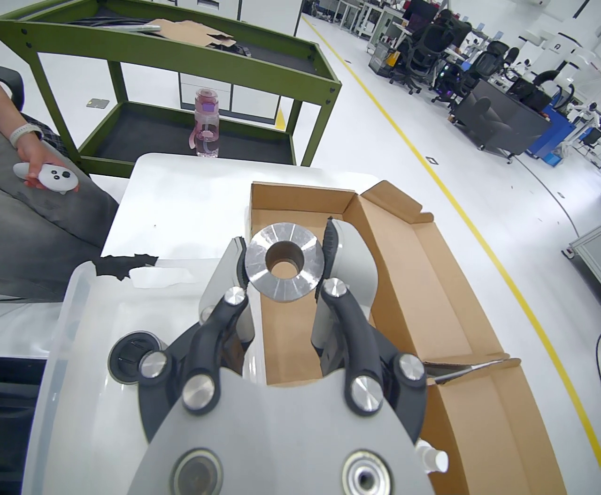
Weighing pixel (352, 160) against pixel (136, 243) for camera distance, the nearer is pixel (136, 243).
The camera sees pixel (457, 184) at a depth of 2.023 metres.
In this image, the depth of pixel (147, 220) is roughly 0.399 metres.
Between pixel (436, 152) and pixel (151, 225), the lens is nearest to pixel (151, 225).
The depth at pixel (353, 202) is 0.459 metres.
A string stretched from pixel (136, 243) to pixel (436, 152) would measure 2.860 metres.
The 3D distance between pixel (457, 184) and pixel (147, 220) comes to 2.484 metres.
